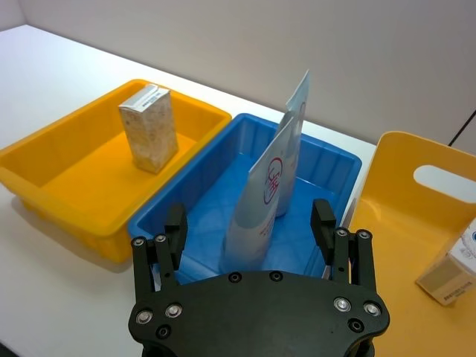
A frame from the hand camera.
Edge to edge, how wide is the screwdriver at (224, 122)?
This photo doesn't show any screwdriver.
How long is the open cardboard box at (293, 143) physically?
This image doesn't seem to have an open cardboard box in it.
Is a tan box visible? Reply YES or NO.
YES
